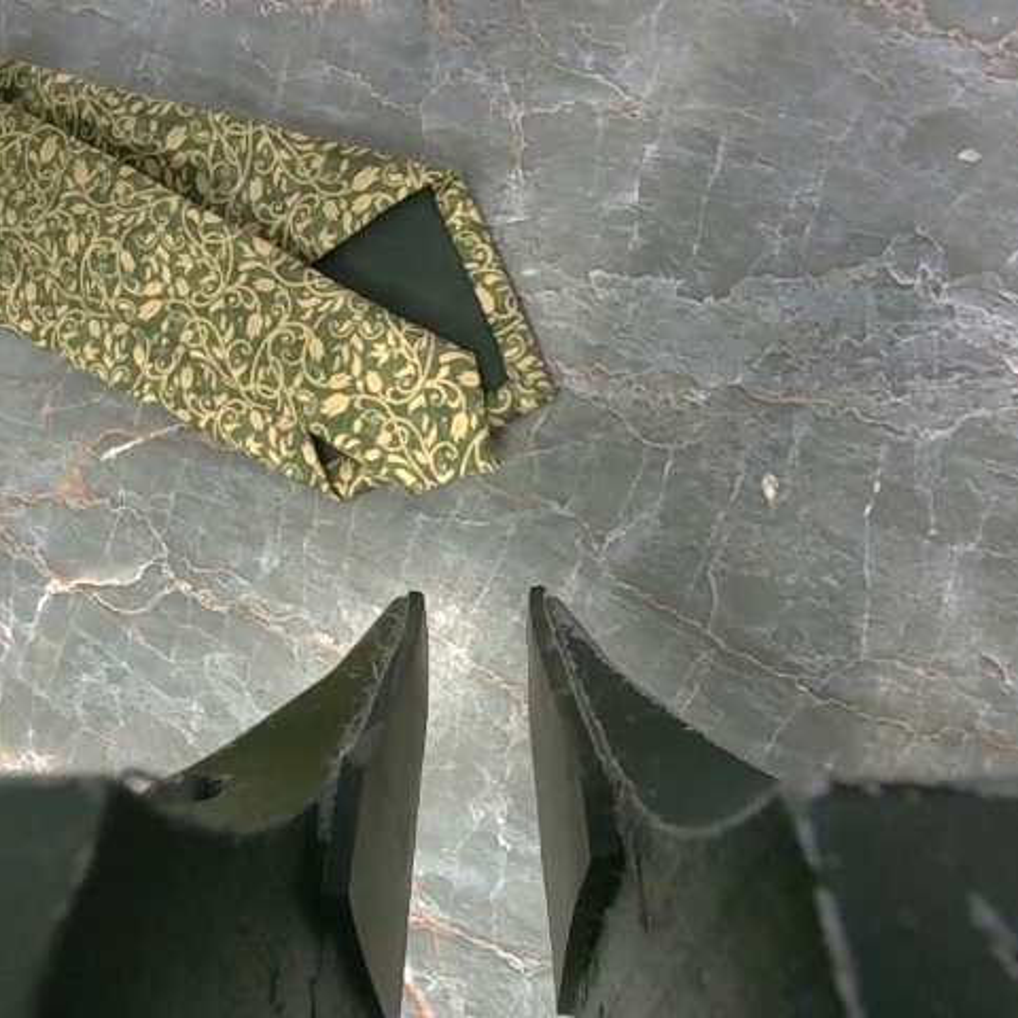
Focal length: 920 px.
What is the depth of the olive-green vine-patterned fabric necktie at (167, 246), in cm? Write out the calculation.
True size ≈ 7.3 cm
Opposite edges: (124, 389), (208, 111)
Apparent size = √((208 − 124)² + (389 − 111)²) = 290 px
Distance = focal length × true size ÷ apparent size = 920 × 7.3 ÷ 290 = 23.2 cm
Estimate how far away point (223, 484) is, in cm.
23.3
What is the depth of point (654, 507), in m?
0.196
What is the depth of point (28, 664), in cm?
25.3
